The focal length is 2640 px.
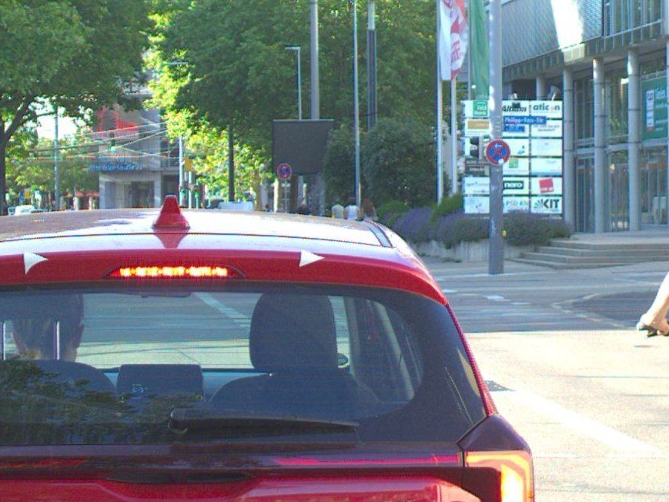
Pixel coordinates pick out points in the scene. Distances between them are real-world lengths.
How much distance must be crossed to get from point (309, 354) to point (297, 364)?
1.02m

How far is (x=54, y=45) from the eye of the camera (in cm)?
6395

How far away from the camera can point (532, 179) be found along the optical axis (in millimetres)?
68789

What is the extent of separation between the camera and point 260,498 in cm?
513

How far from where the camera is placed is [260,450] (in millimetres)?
5173

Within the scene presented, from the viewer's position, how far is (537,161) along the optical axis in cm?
6877

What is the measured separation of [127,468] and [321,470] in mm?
382

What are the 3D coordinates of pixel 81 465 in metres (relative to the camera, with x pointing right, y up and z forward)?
(-0.49, -0.41, 5.10)

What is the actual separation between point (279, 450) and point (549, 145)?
6398cm

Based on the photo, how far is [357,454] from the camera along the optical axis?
5.17 metres

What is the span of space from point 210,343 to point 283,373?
0.17 meters

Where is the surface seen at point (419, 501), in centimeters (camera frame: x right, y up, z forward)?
(17, -49, 515)

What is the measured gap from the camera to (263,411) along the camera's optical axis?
522cm

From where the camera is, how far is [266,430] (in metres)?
5.22

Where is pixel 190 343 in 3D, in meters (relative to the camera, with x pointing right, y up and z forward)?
(-0.29, -0.18, 5.28)

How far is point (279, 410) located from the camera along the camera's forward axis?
5121 mm
